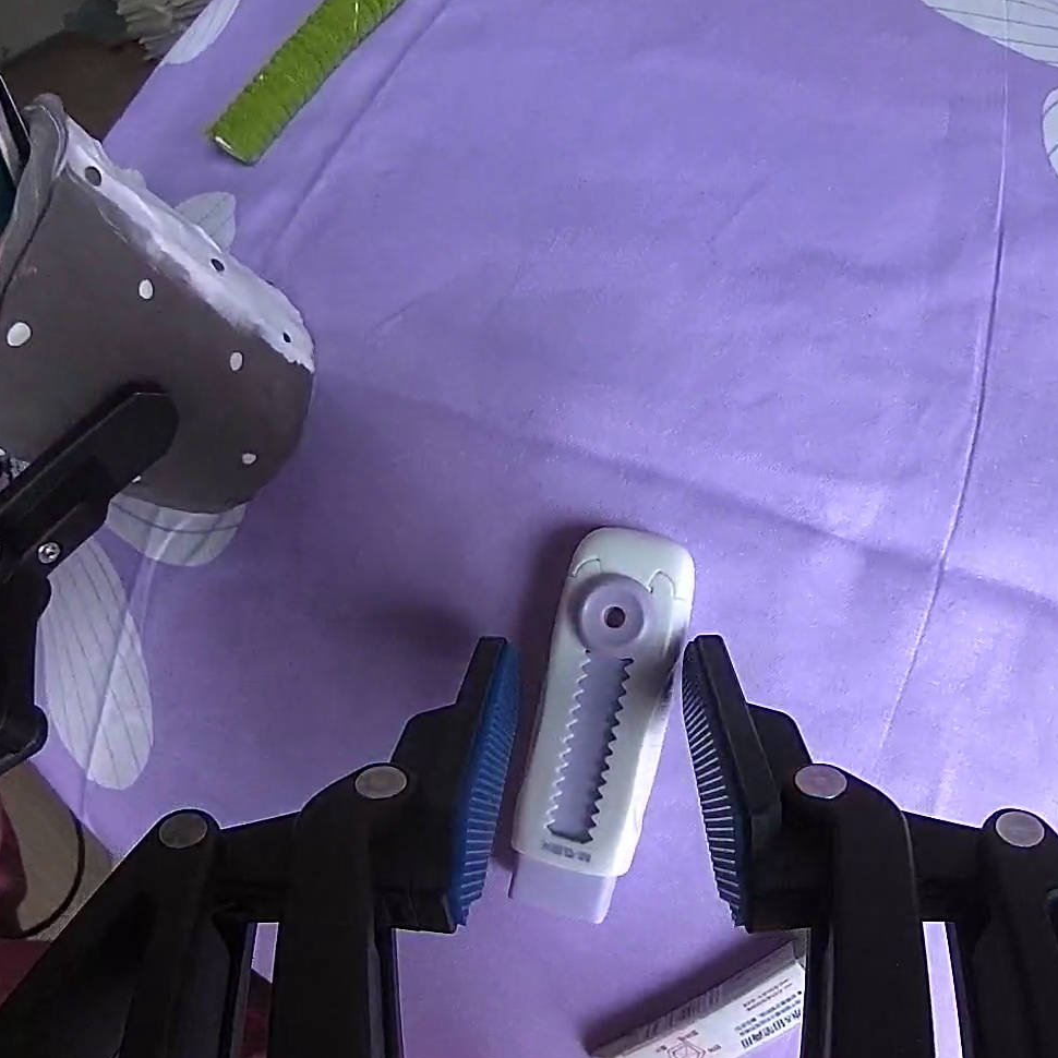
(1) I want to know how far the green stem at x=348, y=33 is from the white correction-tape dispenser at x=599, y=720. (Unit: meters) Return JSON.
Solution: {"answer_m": 0.237}
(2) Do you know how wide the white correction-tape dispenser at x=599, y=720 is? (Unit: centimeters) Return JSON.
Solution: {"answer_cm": 2.4}
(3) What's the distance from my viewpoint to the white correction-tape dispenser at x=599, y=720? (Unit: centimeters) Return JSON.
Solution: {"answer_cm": 11.9}
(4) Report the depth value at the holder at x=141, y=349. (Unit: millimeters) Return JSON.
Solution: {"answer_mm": 108}
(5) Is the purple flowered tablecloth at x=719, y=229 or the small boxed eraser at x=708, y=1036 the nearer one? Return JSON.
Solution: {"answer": "small boxed eraser"}
